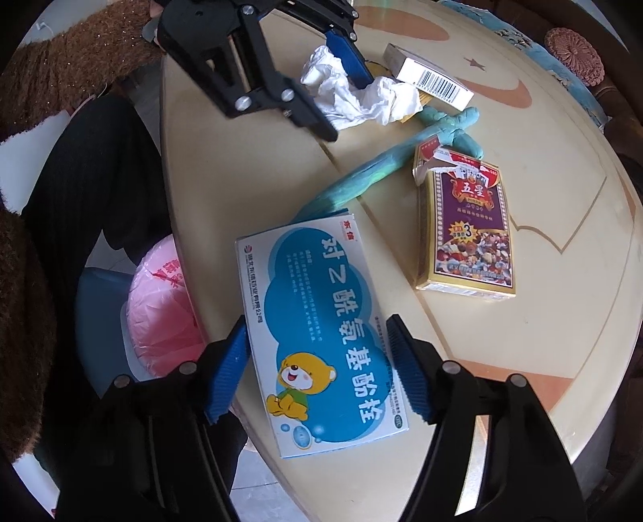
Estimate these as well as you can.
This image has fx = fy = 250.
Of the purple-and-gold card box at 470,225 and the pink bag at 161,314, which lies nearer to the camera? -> The purple-and-gold card box, it seems.
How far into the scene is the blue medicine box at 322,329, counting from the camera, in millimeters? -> Looks like 103 mm.
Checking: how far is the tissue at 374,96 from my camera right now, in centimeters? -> The tissue at 374,96 sits about 13.4 cm away.
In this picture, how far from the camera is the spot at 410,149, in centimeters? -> It's 14.4 cm away.
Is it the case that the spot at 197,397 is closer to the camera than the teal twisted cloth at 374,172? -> yes
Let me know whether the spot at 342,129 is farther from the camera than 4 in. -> yes
